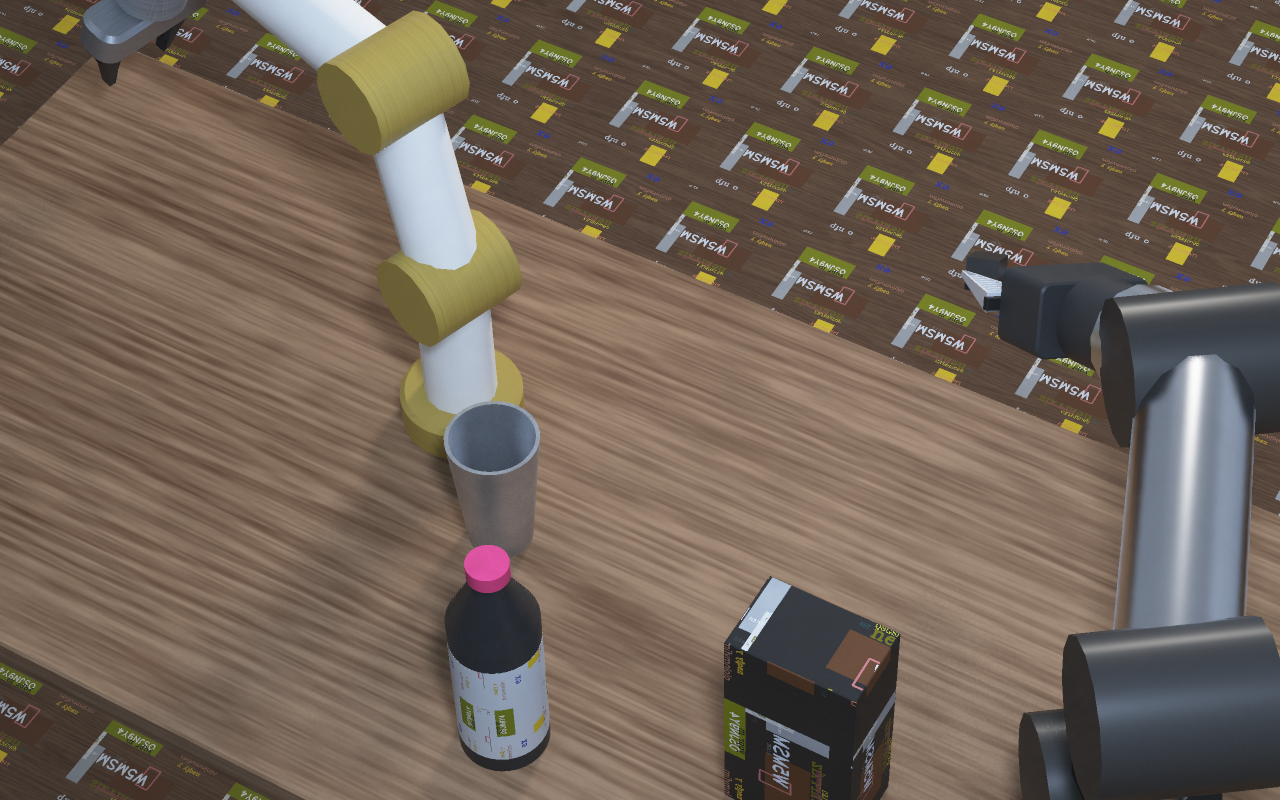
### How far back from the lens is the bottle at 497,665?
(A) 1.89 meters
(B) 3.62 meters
(A)

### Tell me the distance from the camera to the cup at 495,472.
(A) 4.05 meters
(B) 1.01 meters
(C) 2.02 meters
(C)

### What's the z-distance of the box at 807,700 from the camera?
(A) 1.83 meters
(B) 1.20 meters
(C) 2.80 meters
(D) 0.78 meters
(A)

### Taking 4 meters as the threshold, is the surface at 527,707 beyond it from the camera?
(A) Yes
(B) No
(B)

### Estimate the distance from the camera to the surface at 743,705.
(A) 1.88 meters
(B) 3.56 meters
(A)

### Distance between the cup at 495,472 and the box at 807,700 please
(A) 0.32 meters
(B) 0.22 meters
(A)

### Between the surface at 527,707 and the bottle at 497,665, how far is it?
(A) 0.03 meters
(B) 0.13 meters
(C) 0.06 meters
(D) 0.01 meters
(C)

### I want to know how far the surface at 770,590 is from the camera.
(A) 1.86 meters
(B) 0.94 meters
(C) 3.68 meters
(A)

